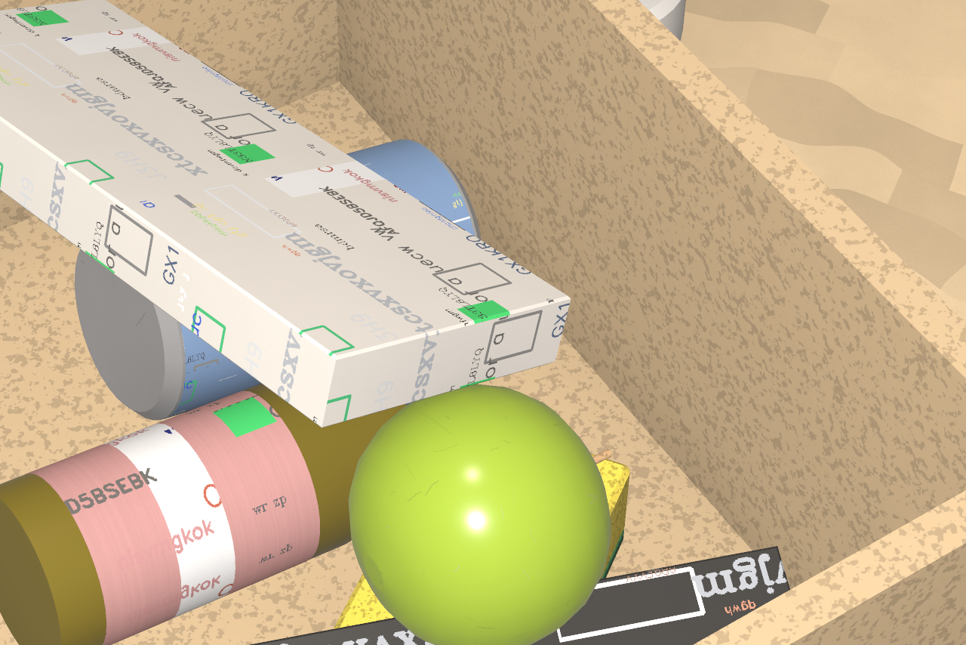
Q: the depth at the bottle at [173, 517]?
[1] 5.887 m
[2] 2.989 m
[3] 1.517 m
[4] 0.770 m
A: 4
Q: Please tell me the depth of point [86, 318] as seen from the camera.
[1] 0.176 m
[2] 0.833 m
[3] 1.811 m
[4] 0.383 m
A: 2
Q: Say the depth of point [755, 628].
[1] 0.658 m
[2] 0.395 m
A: 1
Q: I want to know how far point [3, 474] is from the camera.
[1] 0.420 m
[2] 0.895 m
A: 2
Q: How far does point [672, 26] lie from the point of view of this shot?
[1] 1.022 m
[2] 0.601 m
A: 1
